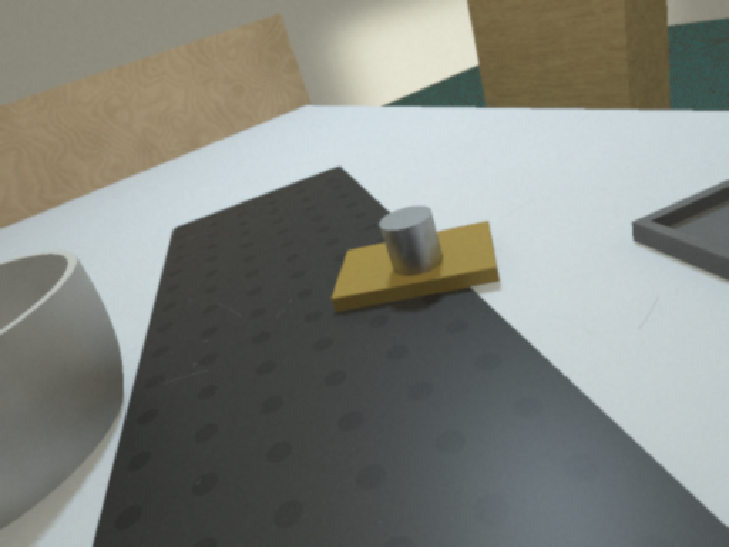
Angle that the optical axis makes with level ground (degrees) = 27
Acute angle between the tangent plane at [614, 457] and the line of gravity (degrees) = 90
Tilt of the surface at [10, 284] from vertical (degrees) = 1
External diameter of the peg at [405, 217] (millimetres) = 31
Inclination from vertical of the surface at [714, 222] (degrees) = 90
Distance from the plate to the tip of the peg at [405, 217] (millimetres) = 30
